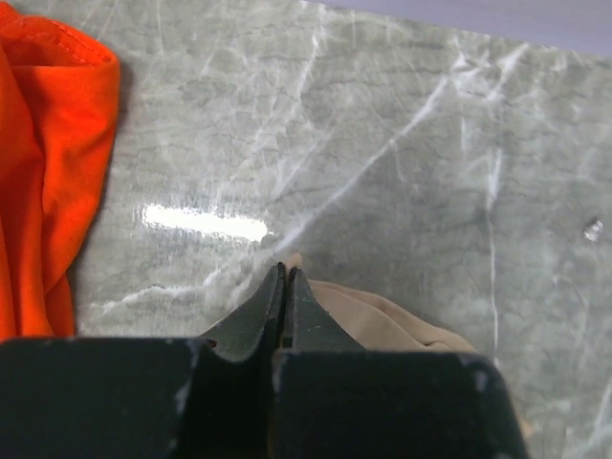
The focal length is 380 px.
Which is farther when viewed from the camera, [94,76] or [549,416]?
[549,416]

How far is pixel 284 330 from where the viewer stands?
90 mm

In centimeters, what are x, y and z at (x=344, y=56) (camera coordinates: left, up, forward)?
(-2.0, 8.9, 18.9)

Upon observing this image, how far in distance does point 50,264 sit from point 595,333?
0.904 feet

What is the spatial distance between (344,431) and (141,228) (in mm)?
182

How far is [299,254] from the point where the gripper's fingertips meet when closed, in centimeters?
4.2

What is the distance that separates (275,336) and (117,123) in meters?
0.16

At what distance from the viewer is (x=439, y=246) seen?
0.19 metres

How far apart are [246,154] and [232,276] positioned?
0.204ft

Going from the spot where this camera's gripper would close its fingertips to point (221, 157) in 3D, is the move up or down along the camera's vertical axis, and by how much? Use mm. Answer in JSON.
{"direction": "up", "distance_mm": 55}

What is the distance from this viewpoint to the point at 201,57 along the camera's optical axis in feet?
0.61

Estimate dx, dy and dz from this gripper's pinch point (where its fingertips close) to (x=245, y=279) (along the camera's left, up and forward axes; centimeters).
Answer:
(2.4, -0.7, 4.1)

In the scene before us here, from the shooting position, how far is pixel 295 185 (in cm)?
19.0

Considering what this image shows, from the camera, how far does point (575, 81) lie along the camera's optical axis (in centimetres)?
19.3

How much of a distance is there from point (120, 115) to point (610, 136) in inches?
9.98

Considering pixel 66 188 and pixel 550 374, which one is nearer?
pixel 66 188

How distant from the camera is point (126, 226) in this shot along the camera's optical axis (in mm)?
188

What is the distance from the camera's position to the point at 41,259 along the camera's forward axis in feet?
0.55

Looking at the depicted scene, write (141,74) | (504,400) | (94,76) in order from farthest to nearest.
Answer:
(141,74), (94,76), (504,400)

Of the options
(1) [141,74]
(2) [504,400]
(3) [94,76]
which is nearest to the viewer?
(2) [504,400]

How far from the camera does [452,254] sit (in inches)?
7.61

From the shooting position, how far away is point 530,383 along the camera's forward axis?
0.643 feet

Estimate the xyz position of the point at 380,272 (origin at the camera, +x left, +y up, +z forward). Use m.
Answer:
(-0.039, -0.021, 0.192)

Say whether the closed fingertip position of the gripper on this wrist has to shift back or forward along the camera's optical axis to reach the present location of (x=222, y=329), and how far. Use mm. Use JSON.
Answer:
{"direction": "back", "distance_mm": 63}

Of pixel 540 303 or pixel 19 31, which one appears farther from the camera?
pixel 540 303

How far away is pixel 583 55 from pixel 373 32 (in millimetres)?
111

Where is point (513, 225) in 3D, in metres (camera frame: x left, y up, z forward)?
(-0.109, 0.004, 0.194)
